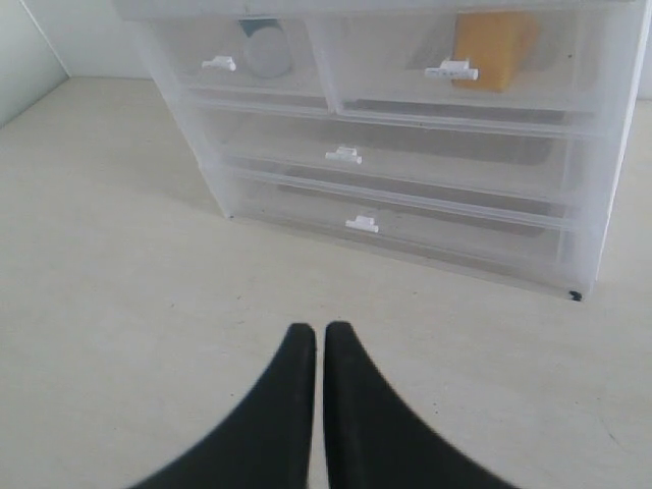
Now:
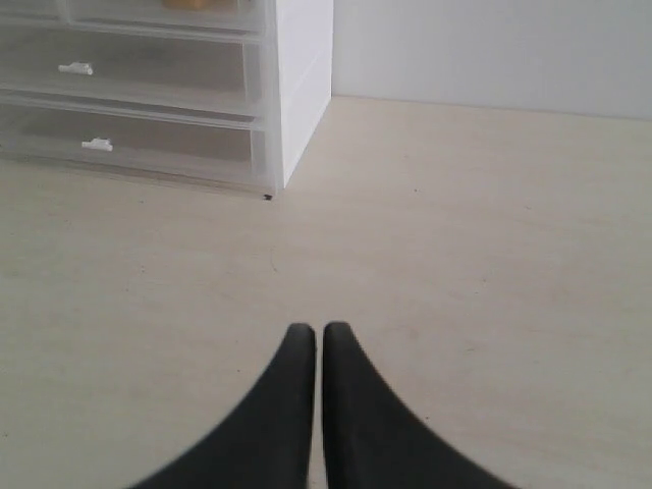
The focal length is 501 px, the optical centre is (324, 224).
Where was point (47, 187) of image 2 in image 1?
[316, 268]
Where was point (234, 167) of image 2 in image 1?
[529, 255]
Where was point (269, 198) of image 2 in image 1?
[578, 297]
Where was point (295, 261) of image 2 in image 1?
[643, 423]
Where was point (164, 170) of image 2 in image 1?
[436, 248]
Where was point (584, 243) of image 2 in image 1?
out of view
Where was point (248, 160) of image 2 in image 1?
[550, 250]
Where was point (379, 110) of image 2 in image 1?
out of view
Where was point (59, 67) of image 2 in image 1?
[325, 155]
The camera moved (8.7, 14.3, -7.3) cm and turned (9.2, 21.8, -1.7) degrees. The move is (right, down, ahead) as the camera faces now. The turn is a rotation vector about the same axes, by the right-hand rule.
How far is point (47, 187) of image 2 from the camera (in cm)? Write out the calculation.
Same point in image 1: (316, 268)
Lens distortion: small
Without the rotation = (316, 268) rotated by (-9.2, -21.8, 1.7) degrees = (108, 356)
Disparity in y = 356 − 187 = 169 px
Pixels from centre = 356 − 224 = 132 px
Depth = (focal length × move down − pixels from centre × move ahead) ÷ disparity = (501 × 14.3 − 132 × (-7.3)) ÷ 169 = (7164.3 − (-963.6)) ÷ 169 = 8127.9 ÷ 169 = 48.1 cm
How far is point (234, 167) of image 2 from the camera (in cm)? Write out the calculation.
Same point in image 1: (529, 255)
Lens distortion: small
Without the rotation = (529, 255) rotated by (-9.2, -21.8, 1.7) degrees = (328, 336)
Disparity in y = 336 − 167 = 169 px
Pixels from centre = 336 − 224 = 112 px
Depth = (focal length × move down − pixels from centre × move ahead) ÷ disparity = (501 × 14.3 − 112 × (-7.3)) ÷ 169 = (7164.3 − (-817.6)) ÷ 169 = 7981.9 ÷ 169 = 47.2 cm
